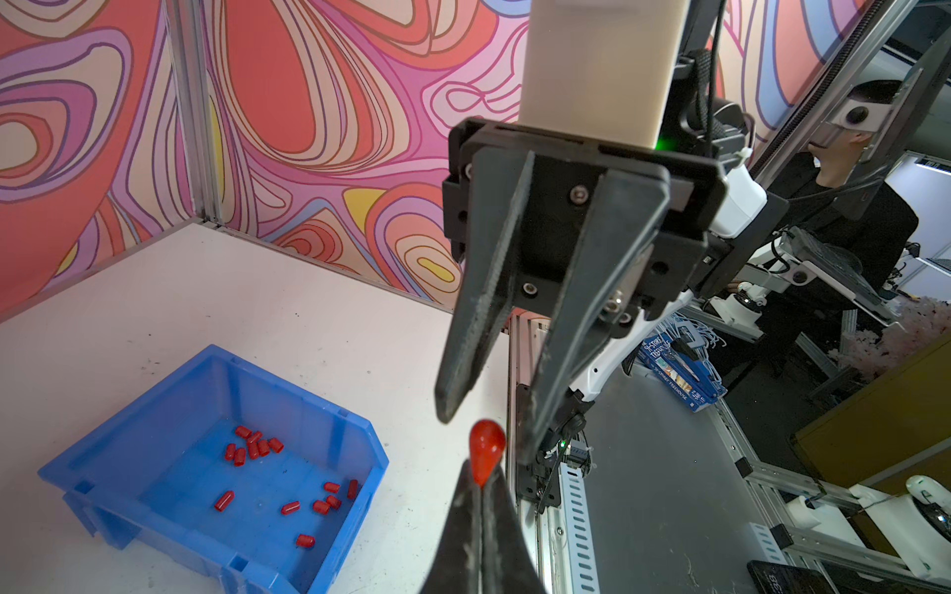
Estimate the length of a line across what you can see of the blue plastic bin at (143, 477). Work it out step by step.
Physical span ≈ 24.7 cm
Opposite edges: (109, 419), (354, 538)
Span in pixels = √((354 - 109)² + (538 - 419)²) = 272 px
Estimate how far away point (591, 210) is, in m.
0.100
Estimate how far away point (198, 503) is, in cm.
36.3
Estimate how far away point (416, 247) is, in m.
0.753
